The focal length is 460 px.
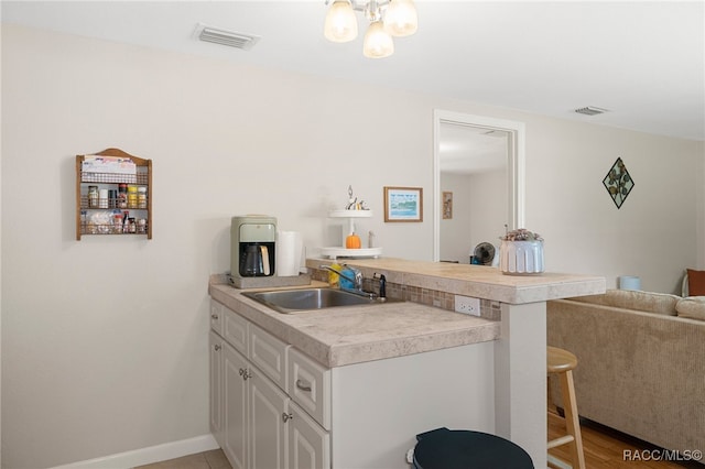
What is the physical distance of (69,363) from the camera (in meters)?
2.51

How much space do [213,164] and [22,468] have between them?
192cm

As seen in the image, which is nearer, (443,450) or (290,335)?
(443,450)

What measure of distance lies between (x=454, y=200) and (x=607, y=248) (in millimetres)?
3744

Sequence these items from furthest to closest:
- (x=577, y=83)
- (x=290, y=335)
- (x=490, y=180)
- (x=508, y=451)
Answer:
(x=490, y=180)
(x=577, y=83)
(x=290, y=335)
(x=508, y=451)

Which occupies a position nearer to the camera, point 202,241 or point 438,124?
point 202,241

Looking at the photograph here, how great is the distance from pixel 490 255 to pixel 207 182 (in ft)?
11.5

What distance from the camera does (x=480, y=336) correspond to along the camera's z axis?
1.59m

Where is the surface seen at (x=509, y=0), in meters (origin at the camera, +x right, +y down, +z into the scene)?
(0.75, -1.12, 2.20)

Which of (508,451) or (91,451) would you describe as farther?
(91,451)

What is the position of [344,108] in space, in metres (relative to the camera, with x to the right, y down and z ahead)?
(-0.06, -0.90, 3.29)

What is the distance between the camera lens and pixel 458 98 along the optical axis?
3744 millimetres

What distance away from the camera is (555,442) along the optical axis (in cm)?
205

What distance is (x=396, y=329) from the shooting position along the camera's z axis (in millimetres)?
1545

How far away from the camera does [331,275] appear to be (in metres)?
2.66

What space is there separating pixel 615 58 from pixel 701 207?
12.2ft

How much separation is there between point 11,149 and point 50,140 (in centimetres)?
18

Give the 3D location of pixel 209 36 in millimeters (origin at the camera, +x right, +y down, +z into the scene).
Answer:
(-794, -1100, 2561)

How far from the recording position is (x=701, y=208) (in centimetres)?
555

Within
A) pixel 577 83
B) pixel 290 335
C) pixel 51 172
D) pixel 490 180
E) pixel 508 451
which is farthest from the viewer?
pixel 490 180

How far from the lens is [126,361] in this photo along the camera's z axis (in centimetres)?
264

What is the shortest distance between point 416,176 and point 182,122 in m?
1.75
